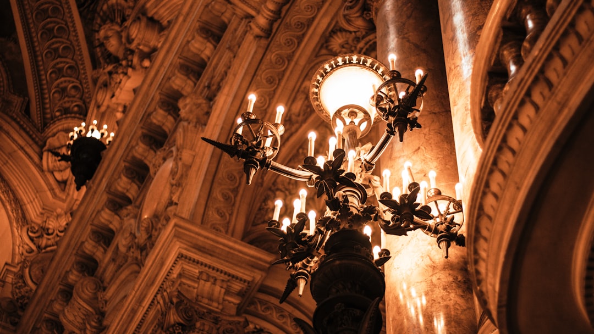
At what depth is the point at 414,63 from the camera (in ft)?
18.2

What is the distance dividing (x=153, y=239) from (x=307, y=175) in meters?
4.15

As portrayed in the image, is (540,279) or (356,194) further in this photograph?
(356,194)

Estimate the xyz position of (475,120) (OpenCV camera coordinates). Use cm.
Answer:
(65, -17, 297)

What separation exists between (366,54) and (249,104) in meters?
3.75

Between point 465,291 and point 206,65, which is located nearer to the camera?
point 465,291

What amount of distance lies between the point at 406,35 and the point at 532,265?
3.43 metres

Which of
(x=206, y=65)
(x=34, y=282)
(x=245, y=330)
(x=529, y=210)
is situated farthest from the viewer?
(x=34, y=282)

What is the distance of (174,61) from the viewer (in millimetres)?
10117

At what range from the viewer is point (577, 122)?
2.33 metres

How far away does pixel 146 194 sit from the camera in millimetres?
9664

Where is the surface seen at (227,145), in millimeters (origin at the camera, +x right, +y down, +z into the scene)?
(-366, -111, 4305)

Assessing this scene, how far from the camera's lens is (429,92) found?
17.8 feet

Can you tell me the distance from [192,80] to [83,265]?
9.66 feet

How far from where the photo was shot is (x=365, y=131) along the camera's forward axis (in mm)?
4922

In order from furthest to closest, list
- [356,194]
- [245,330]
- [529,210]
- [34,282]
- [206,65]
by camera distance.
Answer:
[34,282] > [206,65] > [245,330] > [356,194] > [529,210]

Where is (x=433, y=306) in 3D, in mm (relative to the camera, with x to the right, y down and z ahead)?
(671, 688, 4035)

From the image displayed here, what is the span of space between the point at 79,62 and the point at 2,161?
2.70 metres

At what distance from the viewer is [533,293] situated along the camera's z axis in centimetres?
261

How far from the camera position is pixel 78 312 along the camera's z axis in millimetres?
9914

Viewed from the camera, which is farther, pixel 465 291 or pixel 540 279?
pixel 465 291

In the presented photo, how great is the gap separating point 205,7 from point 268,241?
10.2 feet

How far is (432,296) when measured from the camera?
4082 millimetres
